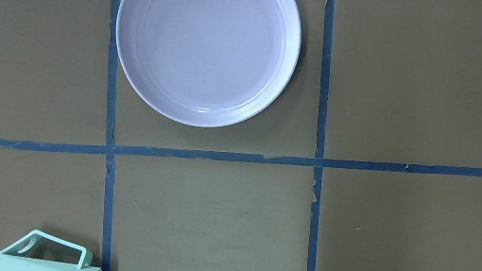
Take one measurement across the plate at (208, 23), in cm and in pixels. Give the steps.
Actual span ≈ 20.0 cm
Opposite edges: (116, 41), (300, 41)
Span in the image = 300 - 116 = 184 px
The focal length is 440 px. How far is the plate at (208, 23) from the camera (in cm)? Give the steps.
Distance from the camera = focal length · actual span / span in the image = 440 · 20.0 / 184 = 47.8 cm
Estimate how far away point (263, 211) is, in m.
0.51
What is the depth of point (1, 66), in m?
0.50
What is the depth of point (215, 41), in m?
0.49
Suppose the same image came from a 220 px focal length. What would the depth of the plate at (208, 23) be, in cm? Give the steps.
Distance from the camera = focal length · actual span / span in the image = 220 · 20.0 / 184 = 23.9 cm
